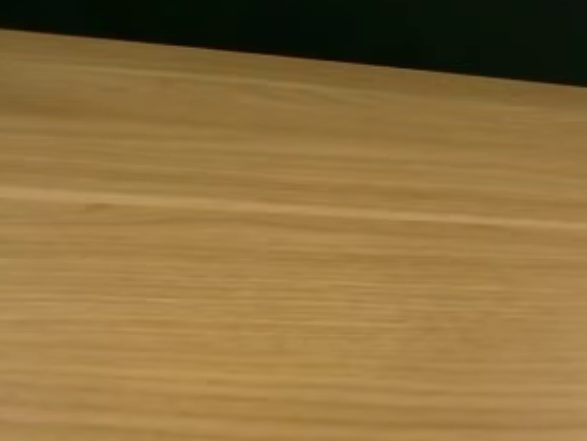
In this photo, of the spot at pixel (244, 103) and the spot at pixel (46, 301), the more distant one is the spot at pixel (244, 103).
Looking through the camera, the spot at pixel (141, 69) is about 0.553 metres away.
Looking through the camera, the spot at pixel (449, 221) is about 0.437 metres away.
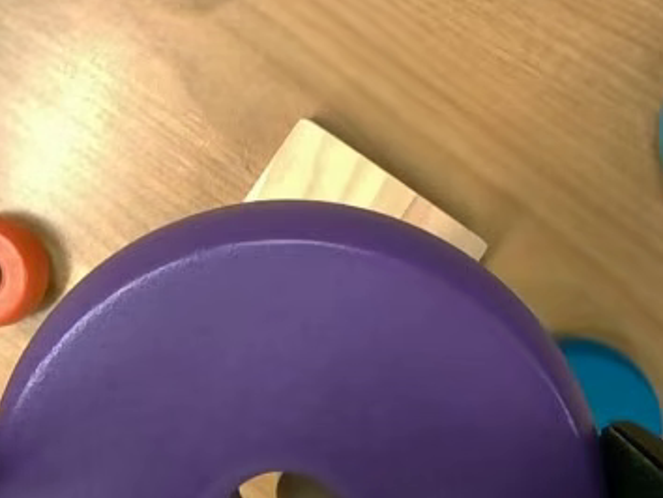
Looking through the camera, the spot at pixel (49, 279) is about 0.291 metres away.
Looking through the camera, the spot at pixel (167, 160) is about 0.284 metres away.
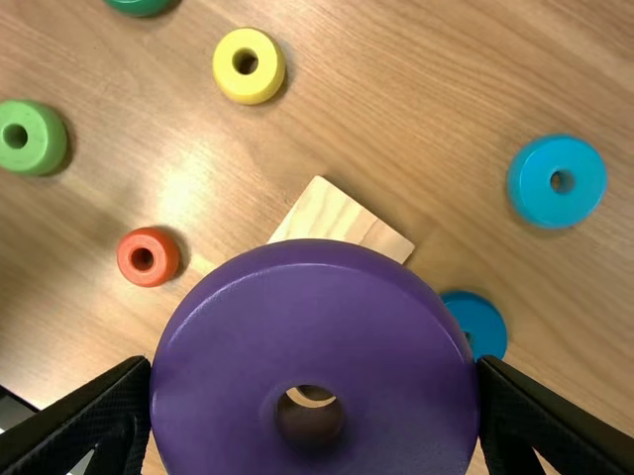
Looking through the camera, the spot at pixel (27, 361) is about 0.310 metres away.
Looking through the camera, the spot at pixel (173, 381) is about 0.084 metres away.
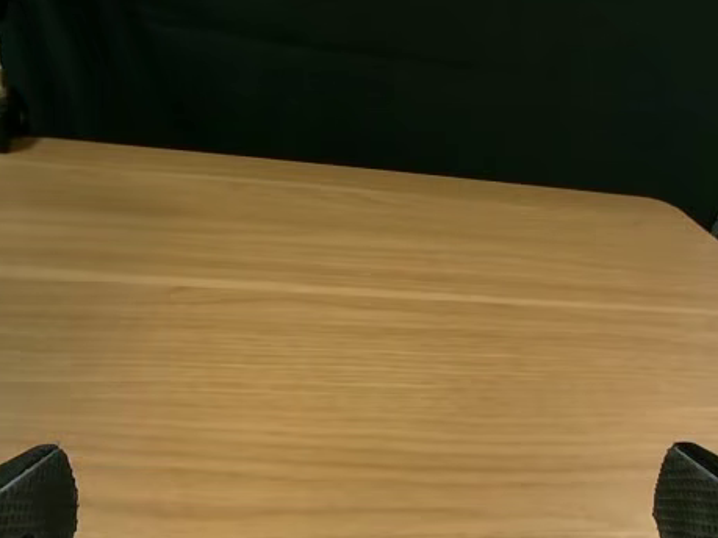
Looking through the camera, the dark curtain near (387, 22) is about 0.637 metres away.
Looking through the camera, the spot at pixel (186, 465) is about 0.282 metres away.
